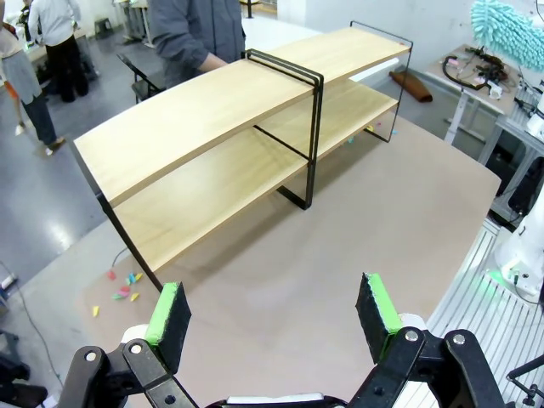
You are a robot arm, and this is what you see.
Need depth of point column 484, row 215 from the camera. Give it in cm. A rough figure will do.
Point column 484, row 215 sits about 76cm away.
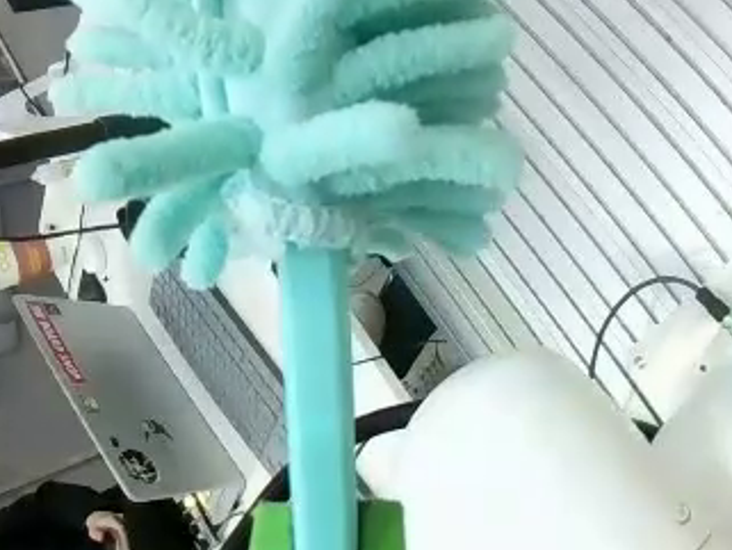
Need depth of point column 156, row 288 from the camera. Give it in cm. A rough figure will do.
Point column 156, row 288 sits about 95cm away.
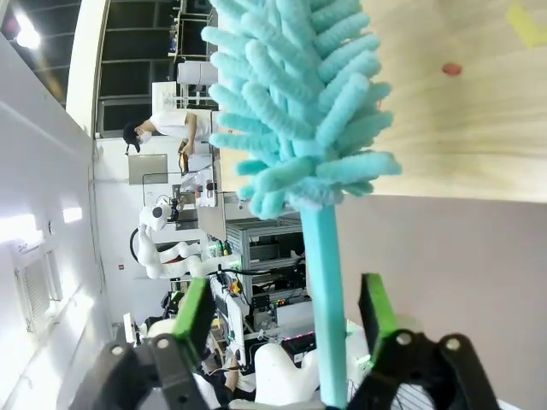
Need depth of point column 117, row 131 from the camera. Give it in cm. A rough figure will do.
Point column 117, row 131 sits about 527cm away.
